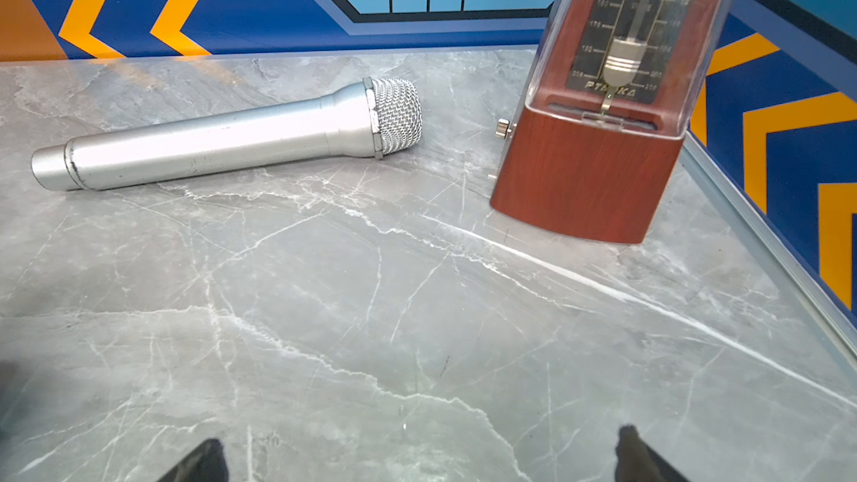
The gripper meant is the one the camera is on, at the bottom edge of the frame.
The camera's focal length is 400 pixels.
gripper tip distance to the microphone @ x=365, y=121: 19.7 cm.
